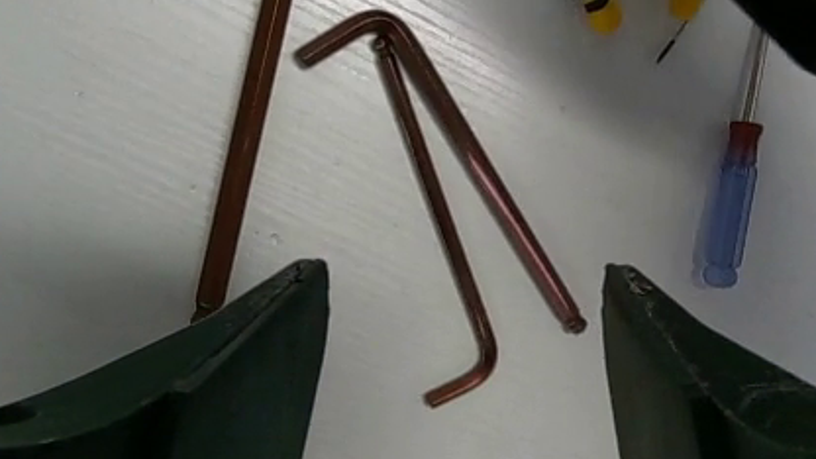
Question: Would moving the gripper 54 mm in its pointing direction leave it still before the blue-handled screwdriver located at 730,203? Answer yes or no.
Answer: yes

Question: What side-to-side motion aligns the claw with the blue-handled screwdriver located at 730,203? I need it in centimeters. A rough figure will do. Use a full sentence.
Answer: Laterally, the blue-handled screwdriver located at 730,203 lies away from the gripper tips by 11 cm right.

